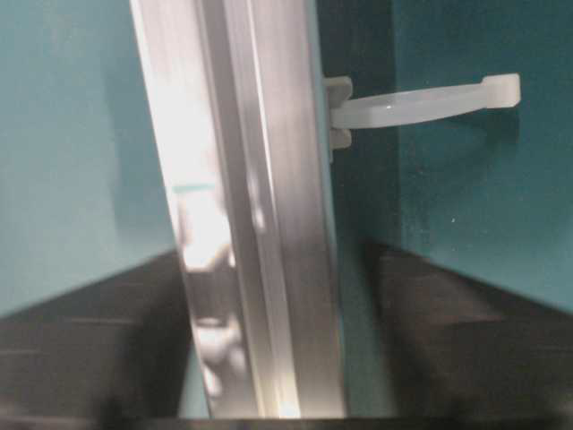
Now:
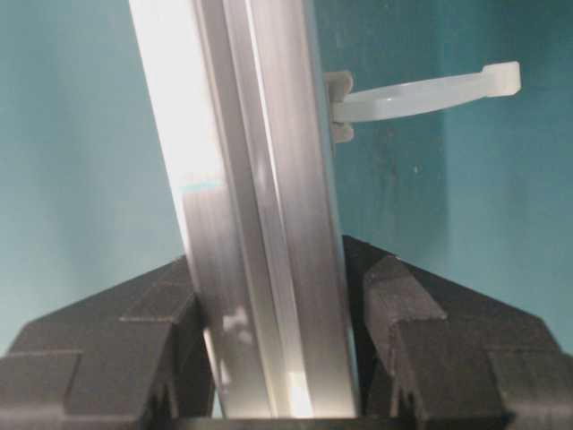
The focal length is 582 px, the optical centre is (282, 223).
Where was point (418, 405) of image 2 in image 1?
on the gripper
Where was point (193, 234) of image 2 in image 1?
moved
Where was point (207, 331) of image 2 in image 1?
moved
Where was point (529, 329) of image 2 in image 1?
on the gripper
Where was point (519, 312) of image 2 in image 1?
on the gripper
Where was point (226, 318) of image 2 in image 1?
moved
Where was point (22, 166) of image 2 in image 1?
out of view
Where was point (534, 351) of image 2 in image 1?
on the gripper
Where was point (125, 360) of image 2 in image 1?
on the gripper
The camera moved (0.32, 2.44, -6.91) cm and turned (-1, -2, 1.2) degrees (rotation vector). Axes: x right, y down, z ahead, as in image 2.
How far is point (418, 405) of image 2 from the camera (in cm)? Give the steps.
In image 1: it moves with the camera, so can't triangulate
Depth by eye ≈ 7.9 cm
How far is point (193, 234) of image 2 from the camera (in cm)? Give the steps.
In image 1: it moved, so can't triangulate
Depth by eye ≈ 11.3 cm
